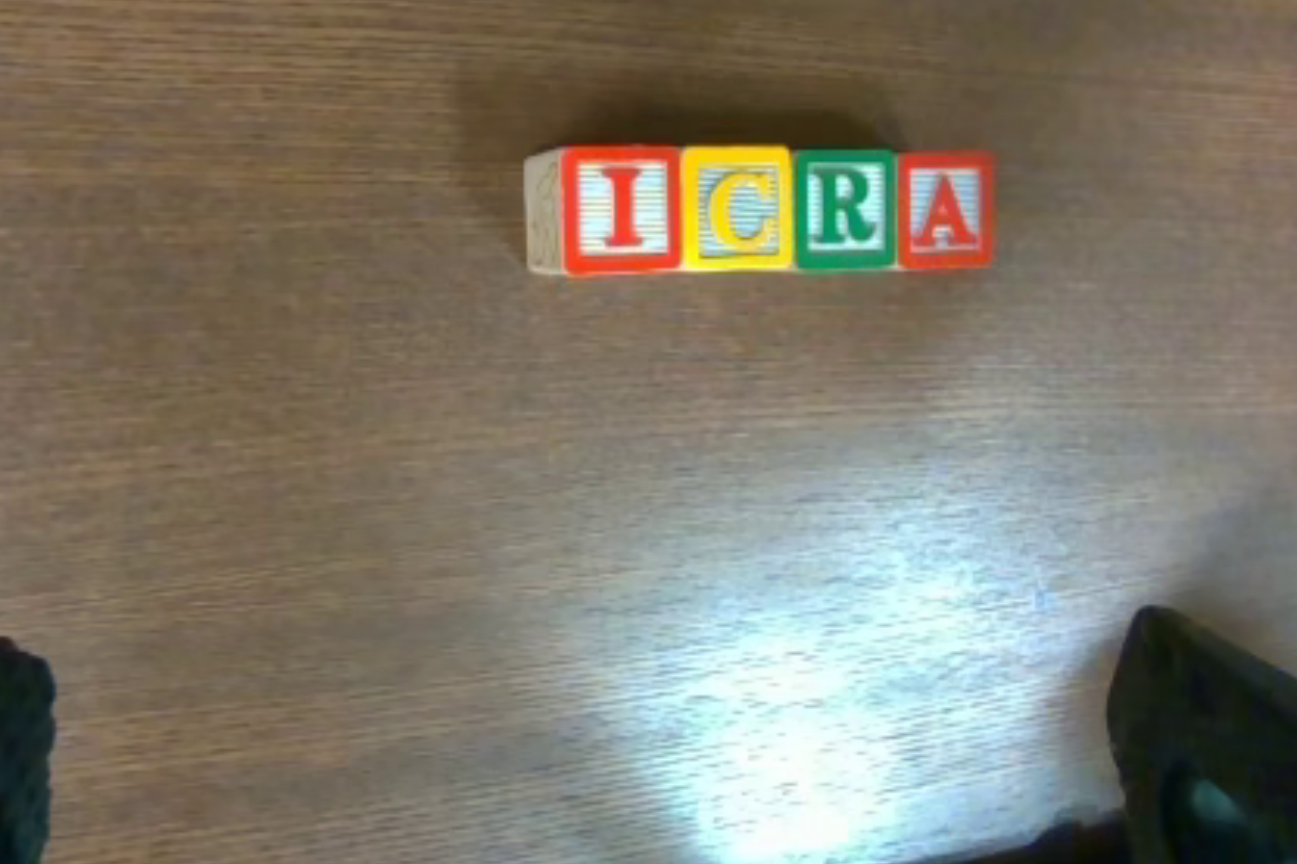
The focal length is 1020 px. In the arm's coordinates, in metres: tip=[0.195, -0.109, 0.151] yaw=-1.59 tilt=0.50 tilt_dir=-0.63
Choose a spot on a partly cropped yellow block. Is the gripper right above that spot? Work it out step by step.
Partly cropped yellow block: at (731, 176)
Spot straight below the gripper: (347, 436)
Gap right in the picture ≈ 0.088 m
Gap up in the picture ≈ 0.065 m
Picture right, in the arm's axes = (cos(yaw), sin(yaw)) = (cos(-1.59), sin(-1.59)) = (-0.019, -1.000)
Picture up, in the arm's axes = (-sin(yaw), cos(yaw)) = (1.000, -0.019)
Move = gap right · picture right + gap up · picture up = 0.088 · (-0.019, -1.000) + 0.065 · (1.000, -0.019) = (0.063, -0.089) m
New position = tip + move = (0.195, -0.109) + (0.063, -0.089) = (0.258, -0.198) m
Distance to move = √(0.063² + (-0.089)²) = 0.109 m
Lined up (within 0.02 m)? 0.109 ≥ 0.02, so no
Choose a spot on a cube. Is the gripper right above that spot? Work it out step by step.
Cube: at (946, 207)
Spot straight below the gripper: (347, 436)
Gap right in the picture ≈ 0.153 m
Gap up in the picture ≈ 0.060 m
Picture right, in the arm's axes = (cos(yaw), sin(yaw)) = (cos(-1.59), sin(-1.59)) = (-0.019, -1.000)
Picture up, in the arm's axes = (-sin(yaw), cos(yaw)) = (1.000, -0.019)
Move = gap right · picture right + gap up · picture up = 0.153 · (-0.019, -1.000) + 0.060 · (1.000, -0.019) = (0.057, -0.154) m
New position = tip + move = (0.195, -0.109) + (0.057, -0.154) = (0.252, -0.263) m
Distance to move = √(0.057² + (-0.154)²) = 0.164 m
Lined up (within 0.02 m)? 0.164 ≥ 0.02, so no
